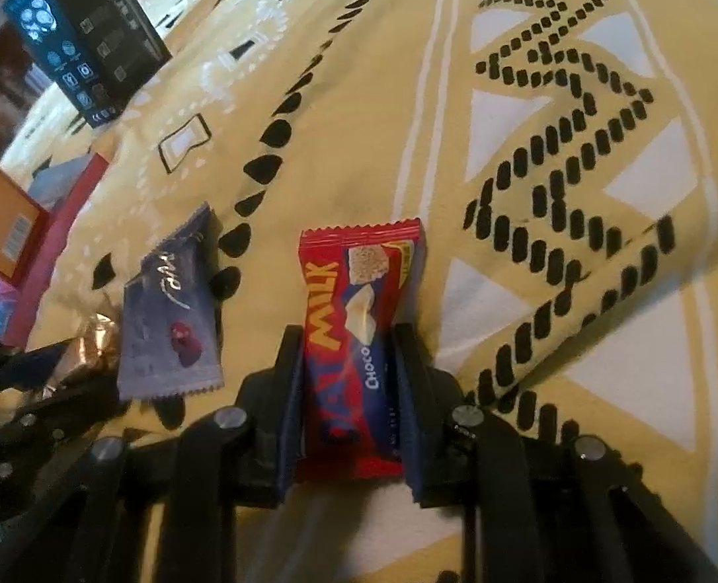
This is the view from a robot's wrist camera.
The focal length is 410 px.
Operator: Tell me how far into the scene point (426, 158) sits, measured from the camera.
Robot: 136 millimetres
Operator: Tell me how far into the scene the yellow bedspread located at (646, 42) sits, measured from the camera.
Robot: 110 millimetres
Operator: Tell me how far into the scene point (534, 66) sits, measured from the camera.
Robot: 132 millimetres
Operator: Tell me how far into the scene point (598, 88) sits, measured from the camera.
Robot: 113 millimetres
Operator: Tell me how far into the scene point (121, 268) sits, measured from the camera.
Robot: 189 millimetres
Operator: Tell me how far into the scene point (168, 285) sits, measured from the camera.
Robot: 146 millimetres
